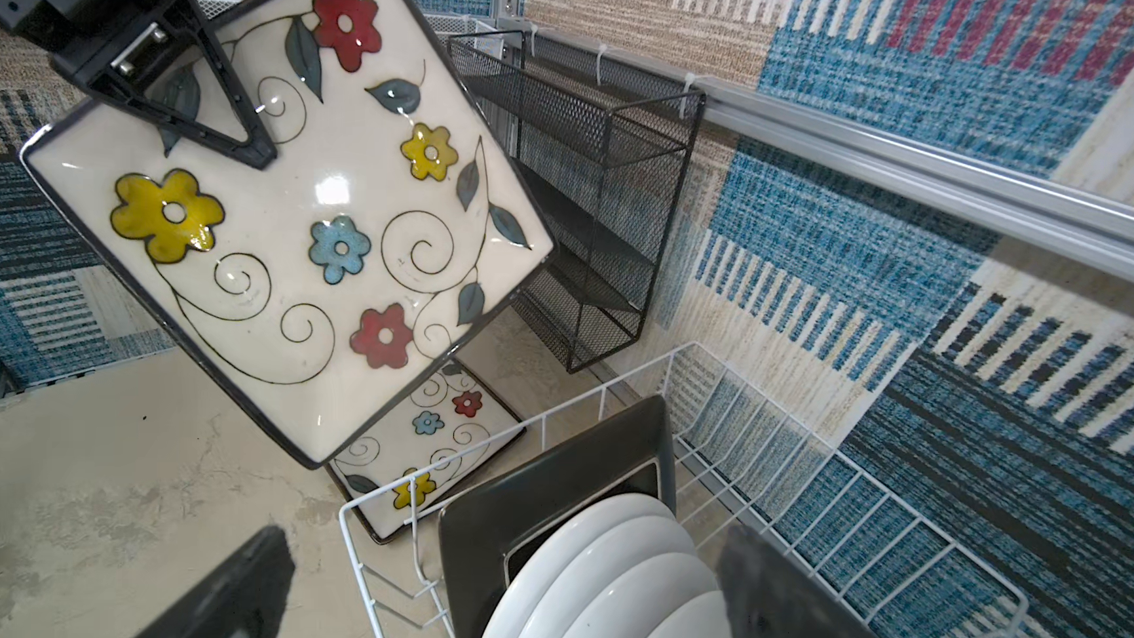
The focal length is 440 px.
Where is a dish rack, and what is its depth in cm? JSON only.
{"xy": [759, 472], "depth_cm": 51.7}
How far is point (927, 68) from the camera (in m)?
0.324
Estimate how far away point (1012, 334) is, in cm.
32.5
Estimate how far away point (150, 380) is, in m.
0.576
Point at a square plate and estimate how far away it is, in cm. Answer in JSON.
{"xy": [323, 270], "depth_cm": 26.8}
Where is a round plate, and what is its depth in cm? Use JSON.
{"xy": [650, 535], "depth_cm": 29.1}
